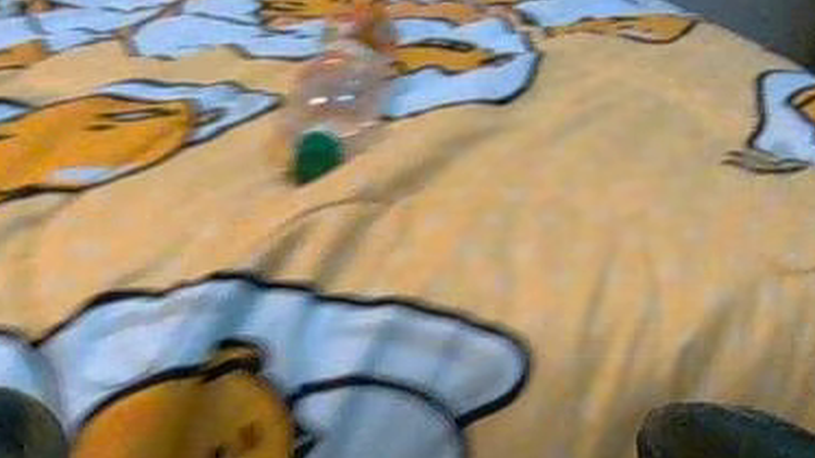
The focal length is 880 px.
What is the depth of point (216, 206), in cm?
44.6
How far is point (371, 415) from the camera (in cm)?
38.8
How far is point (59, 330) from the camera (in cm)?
39.2
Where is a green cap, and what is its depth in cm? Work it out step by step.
Location: (317, 149)
Endpoints: (294, 163), (341, 140)
Size in pixels = sqrt((341 - 294)^2 + (163 - 140)^2) = 52 px
True size: about 2.9 cm
Distance = focal length * true size / size in pixels = 880 * 2.9 / 52 = 49.1 cm
